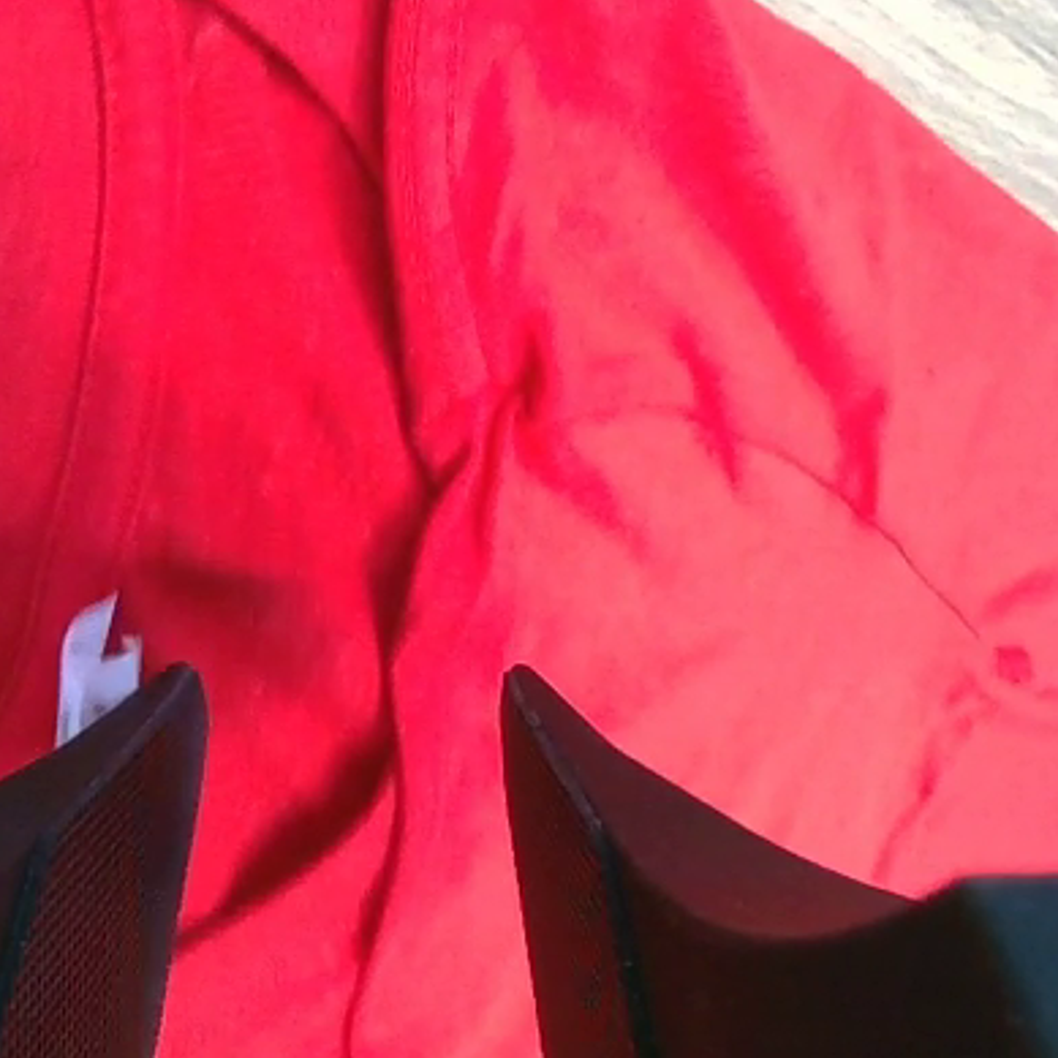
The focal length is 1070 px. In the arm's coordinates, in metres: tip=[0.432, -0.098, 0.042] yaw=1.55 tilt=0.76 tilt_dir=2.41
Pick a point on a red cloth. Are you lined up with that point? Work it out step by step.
Red cloth: at (466, 303)
Spot straight below the gripper: (288, 645)
Gap right in the image ~ 0.030 m
Gap up in the image ~ 0.051 m
Image right, in the arm's axes = (cos(yaw), sin(yaw)) = (cos(1.55), sin(1.55)) = (0.021, 1.000)
Image up, in the arm's axes = (-sin(yaw), cos(yaw)) = (-1.000, 0.021)
Move = gap right * image right + gap up * image up = 0.030 * (0.021, 1.000) + 0.051 * (-1.000, 0.021) = (-0.050, 0.031) m
Goal = tip + move = (0.432, -0.098) + (-0.050, 0.031) = (0.382, -0.067) m
Length of the move = sqrt((-0.050)**2 + 0.031**2) = 0.059 m
Lined up (within 0.02 m)? 0.059 >= 0.02, so no
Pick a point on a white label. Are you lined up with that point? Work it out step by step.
White label: at (96, 678)
Spot straight below the gripper: (288, 645)
Gap right in the image ~ -0.030 m
Gap up in the image ~ 0.002 m
Image right, in the arm's axes = (cos(yaw), sin(yaw)) = (cos(1.55), sin(1.55)) = (0.021, 1.000)
Image up, in the arm's axes = (-sin(yaw), cos(yaw)) = (-1.000, 0.021)
Move = gap right * image right + gap up * image up = -0.030 * (0.021, 1.000) + 0.002 * (-1.000, 0.021) = (-0.003, -0.030) m
Goal = tip + move = (0.432, -0.098) + (-0.003, -0.030) = (0.429, -0.128) m
Length of the move = sqrt((-0.003)**2 + (-0.030)**2) = 0.030 m
Lined up (within 0.02 m)? 0.030 >= 0.02, so no
